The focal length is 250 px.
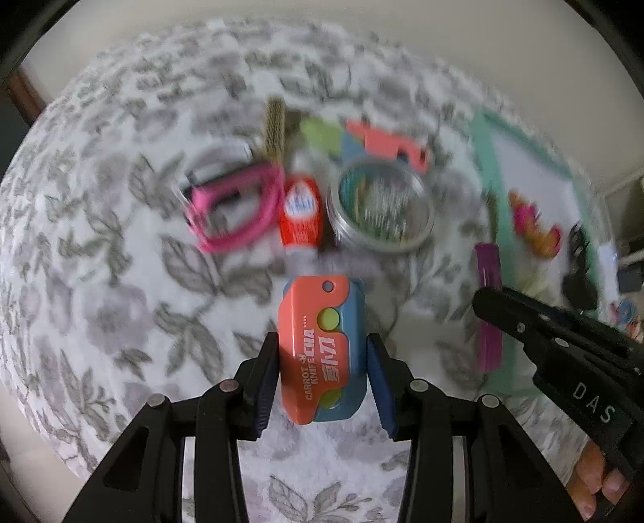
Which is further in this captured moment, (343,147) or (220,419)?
(343,147)

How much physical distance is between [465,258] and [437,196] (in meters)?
0.06

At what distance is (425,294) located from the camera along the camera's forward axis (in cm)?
16.8

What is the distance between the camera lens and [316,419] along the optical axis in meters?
0.10

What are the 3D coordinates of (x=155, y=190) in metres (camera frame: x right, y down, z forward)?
(-0.134, -0.069, 0.158)

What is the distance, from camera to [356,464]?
0.451ft

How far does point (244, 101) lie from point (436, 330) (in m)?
0.26

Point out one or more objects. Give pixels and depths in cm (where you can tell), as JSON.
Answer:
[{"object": "lighter", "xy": [490, 348], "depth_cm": 12.1}, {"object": "gold comb", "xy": [275, 125], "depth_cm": 16.0}, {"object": "red bottle", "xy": [302, 217], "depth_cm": 14.7}, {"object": "clear lid", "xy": [380, 205]}]

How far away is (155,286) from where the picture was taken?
145mm

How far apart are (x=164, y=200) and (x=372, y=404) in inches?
8.39

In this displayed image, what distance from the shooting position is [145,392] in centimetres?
12.9

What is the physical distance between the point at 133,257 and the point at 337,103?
224 millimetres

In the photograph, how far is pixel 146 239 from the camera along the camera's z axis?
150mm

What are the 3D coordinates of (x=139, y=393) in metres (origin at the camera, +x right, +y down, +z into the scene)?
(-0.131, 0.084, 0.128)

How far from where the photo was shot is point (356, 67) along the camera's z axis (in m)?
0.21

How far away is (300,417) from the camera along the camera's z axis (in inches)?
3.96

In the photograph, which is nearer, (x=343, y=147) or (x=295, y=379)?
(x=295, y=379)

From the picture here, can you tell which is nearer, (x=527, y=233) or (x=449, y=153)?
(x=527, y=233)
